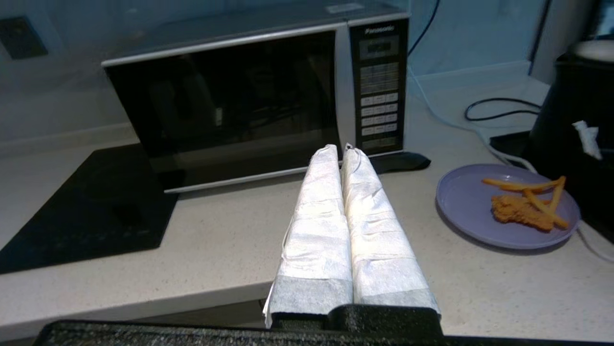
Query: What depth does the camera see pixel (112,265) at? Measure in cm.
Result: 50.6 centimeters
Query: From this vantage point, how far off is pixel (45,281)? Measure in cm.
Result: 49.7 centimeters
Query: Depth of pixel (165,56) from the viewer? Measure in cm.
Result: 47.5 centimeters
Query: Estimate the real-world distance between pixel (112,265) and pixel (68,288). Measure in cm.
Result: 6.5 centimeters
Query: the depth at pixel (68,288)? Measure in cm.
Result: 47.8 centimeters
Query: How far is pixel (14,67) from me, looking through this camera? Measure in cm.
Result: 79.7 centimeters
